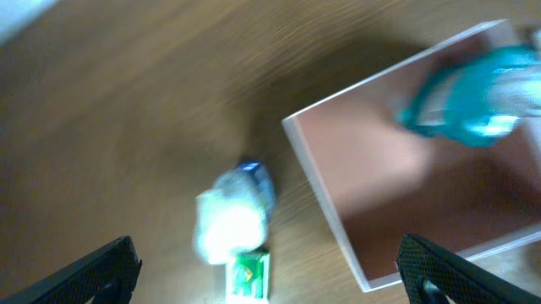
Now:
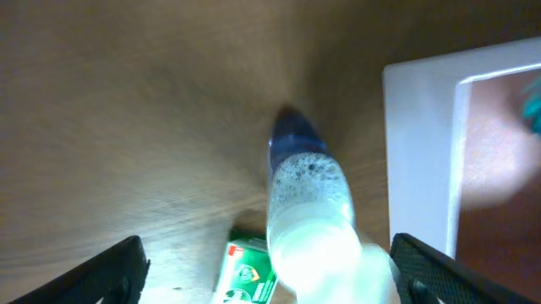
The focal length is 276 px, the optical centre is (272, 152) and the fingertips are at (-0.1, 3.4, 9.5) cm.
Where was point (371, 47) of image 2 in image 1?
[273, 111]
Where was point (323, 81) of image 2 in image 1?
[255, 136]
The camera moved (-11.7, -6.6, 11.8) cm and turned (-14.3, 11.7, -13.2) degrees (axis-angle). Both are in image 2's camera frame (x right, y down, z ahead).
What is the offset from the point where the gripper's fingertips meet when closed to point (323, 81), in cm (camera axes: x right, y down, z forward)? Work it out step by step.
In image 1: (255, 136)
Lens distortion: small
Corrected for the turn = (255, 136) rotated by (14.3, -11.7, 13.2) degrees = (208, 52)
Disparity in x = 208 - 323 = -115 px
Pixels from centre = 208 - 272 = -64 px
Depth = (focal length * move right - pixels from centre * move ahead) / disparity = (276 * (-11.7) - (-64) * 11.8) / (-115) = (-3229.2 - (-755.2)) / (-115) = -2474 / (-115) = 21.5 cm
Right of the camera = (x - centre x) * depth / focal length = (323 - 272) * 21.5 / 276 = 4.0 cm
Down from the camera = (y - centre y) * depth / focal length = (81 - 152) * 21.5 / 276 = -5.5 cm
From the fingertips = (right, down, depth) - fingertips = (4.0, -5.5, 21.5) - (-0.1, 3.4, 9.5) = (4.1, -8.9, 12.0) cm
Would the fingertips close on that exact spot? no
